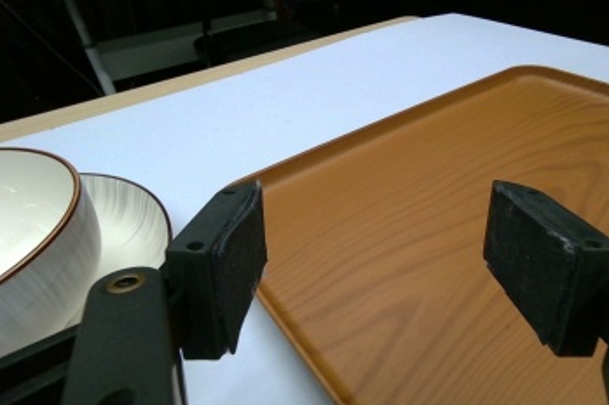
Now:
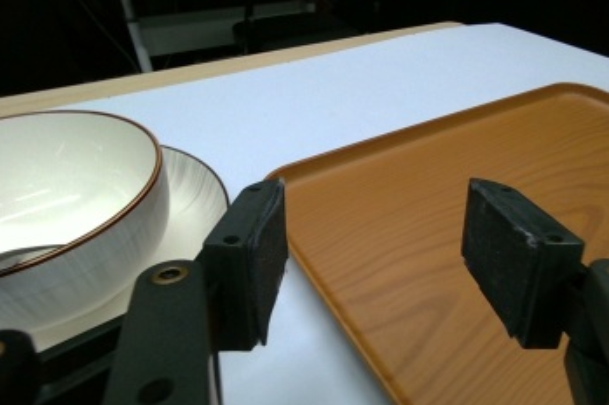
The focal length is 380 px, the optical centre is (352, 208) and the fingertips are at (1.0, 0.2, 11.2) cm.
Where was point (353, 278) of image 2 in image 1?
[309, 293]
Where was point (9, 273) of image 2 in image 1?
out of view
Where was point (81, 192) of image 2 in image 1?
[4, 235]
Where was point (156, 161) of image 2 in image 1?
[74, 188]
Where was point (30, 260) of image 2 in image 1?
out of view
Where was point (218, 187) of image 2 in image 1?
[161, 213]
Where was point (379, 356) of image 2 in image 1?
[338, 375]
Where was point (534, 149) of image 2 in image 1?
[494, 135]
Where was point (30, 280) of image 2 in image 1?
out of view
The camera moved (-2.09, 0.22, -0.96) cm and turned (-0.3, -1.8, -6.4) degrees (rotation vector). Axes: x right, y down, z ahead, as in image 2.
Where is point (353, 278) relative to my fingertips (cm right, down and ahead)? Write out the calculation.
Same point in image 1: (309, 293)
Lens distortion: small
Without the rotation = (309, 293) rotated by (0.3, 1.8, 6.4) degrees = (312, 286)
Shift in x = 312 - 353 = -41 px
Pixels from centre = 312 - 352 = -40 px
Depth = (focal length * move right - pixels from centre * move ahead) / shift = (380 * (-2.09) - (-40) * (-0.96)) / (-41) = (-794.2 - 38.4) / (-41) = -832.6 / (-41) = 20.3 cm
Right of the camera = (x - centre x) * depth / focal length = (353 - 352) * 20.3 / 380 = 0.1 cm
Down from the camera = (y - centre y) * depth / focal length = (278 - 208) * 20.3 / 380 = 3.7 cm
Offset = (right, down, depth) - fingertips = (0.1, 3.7, 20.3) - (1.0, 0.2, 11.2) = (-0.9, 3.5, 9.1) cm
Between the fingers? no
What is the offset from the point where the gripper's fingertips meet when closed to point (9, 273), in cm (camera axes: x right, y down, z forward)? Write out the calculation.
Same point in image 1: out of view, so can't triangulate
Estimated depth ≈ 12.0 cm
Right of the camera ≈ -11.0 cm
Down from the camera ≈ 2.1 cm
Offset = (right, down, depth) - fingertips = (-11.0, 2.1, 12.0) - (1.0, 0.2, 11.2) = (-12.0, 1.9, 0.8) cm
Between the fingers? no
